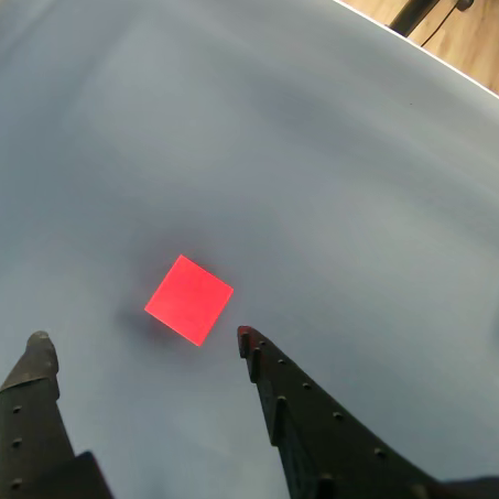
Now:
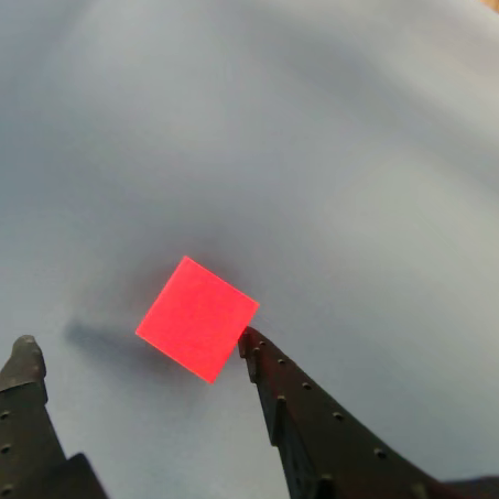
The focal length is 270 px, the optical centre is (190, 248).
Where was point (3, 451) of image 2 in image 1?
on the gripper
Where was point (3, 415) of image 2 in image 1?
on the gripper
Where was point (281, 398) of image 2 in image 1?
on the gripper
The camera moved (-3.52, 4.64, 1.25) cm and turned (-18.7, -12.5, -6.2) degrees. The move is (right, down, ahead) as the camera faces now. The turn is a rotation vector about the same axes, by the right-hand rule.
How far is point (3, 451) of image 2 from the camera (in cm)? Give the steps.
Match in image 1: it moves with the camera, so can't triangulate
Depth by eye ≈ 6.6 cm
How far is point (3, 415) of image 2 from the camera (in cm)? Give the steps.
Match in image 1: it moves with the camera, so can't triangulate
Depth by eye ≈ 7.6 cm
